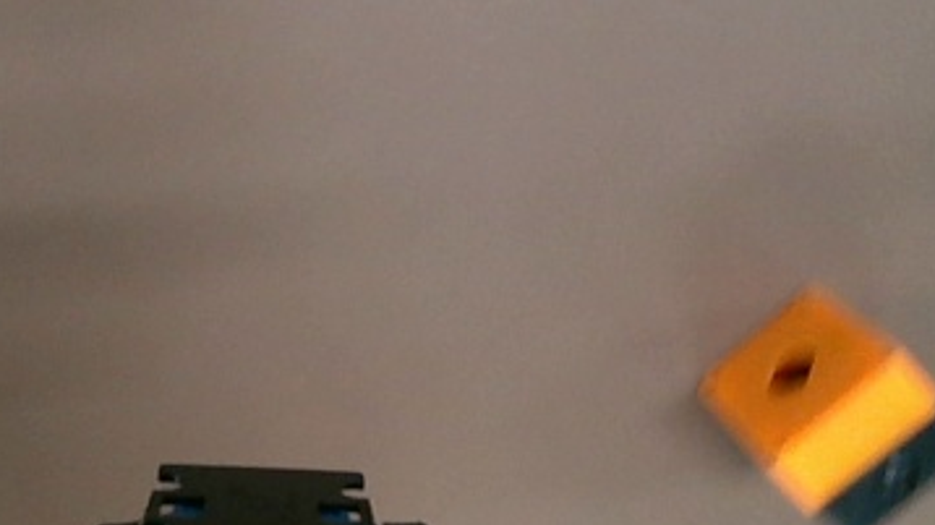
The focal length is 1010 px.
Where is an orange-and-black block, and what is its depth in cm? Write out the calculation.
Pixel: (824, 398)
Edge pixels: (768, 474), (905, 350)
Size in pixels = √((905 - 768)² + (474 - 350)²) = 185 px
Physical size ≈ 7.6 cm
Depth = focal length · physical size / size in pixels = 1010 · 7.6 / 185 = 41.5 cm
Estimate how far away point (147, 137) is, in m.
0.44
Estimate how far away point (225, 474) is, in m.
0.16
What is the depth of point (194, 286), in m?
0.46
